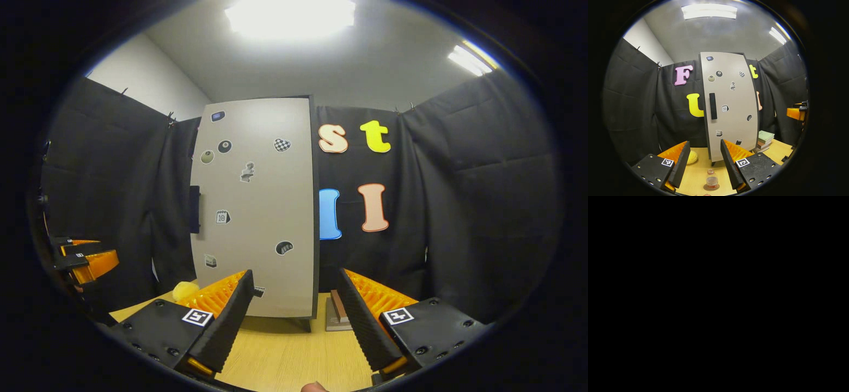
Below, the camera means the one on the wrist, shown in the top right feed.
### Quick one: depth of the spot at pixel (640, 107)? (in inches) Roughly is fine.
28

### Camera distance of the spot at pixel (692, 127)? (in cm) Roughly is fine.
93

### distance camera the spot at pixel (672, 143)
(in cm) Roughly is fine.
89

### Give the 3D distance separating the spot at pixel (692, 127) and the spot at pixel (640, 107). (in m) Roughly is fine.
0.70

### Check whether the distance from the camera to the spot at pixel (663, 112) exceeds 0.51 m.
yes

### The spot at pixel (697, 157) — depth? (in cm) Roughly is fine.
59

